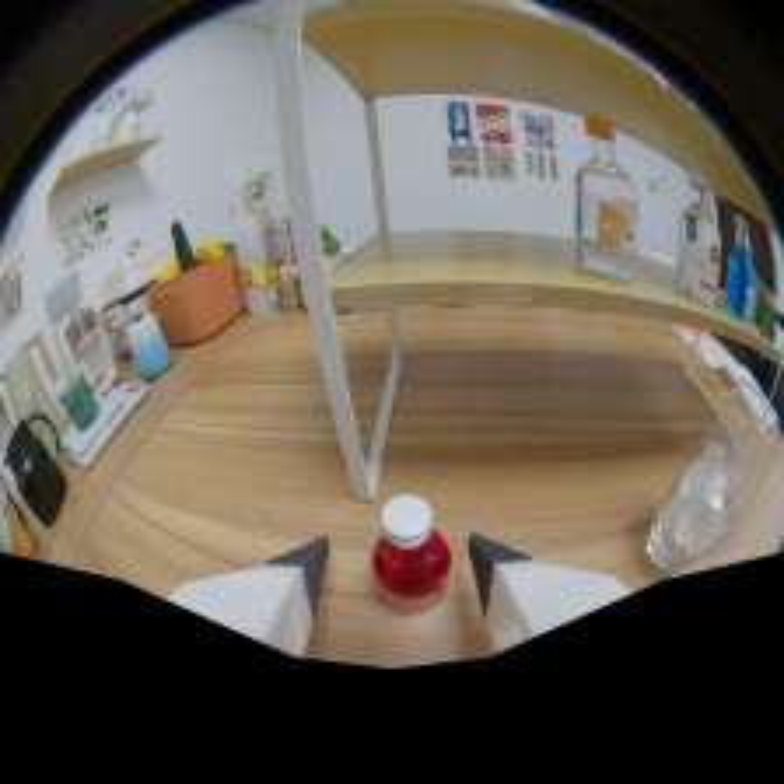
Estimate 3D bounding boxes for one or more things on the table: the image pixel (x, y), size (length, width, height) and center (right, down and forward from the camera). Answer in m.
1. red bottle with white cap: [411, 558], [0.033, 0.028, 0.098], [0.009, 0.087, 0.124] m

